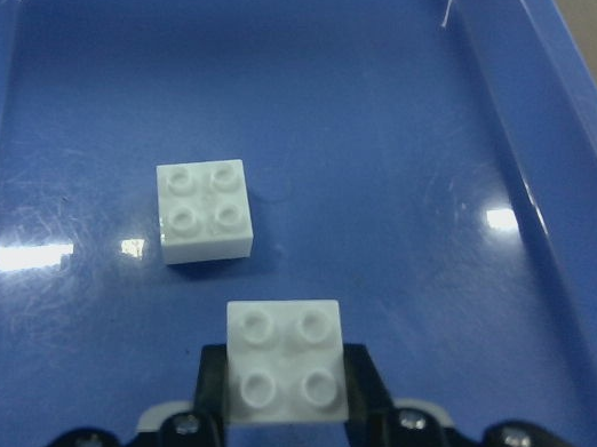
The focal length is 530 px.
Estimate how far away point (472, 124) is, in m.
0.23
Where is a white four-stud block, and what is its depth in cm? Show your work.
Pixel: (284, 343)
Edges: (285, 301), (288, 422)
Span in pixels = sqrt((288 - 285)^2 + (422 - 301)^2) = 121 px
Physical span ≈ 3.2 cm
Distance = focal length * physical span / span in pixels = 530 * 3.2 / 121 = 14.0 cm
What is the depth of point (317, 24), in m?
0.26
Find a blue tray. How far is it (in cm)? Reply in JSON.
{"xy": [385, 65], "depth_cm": 24.7}
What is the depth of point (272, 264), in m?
0.20
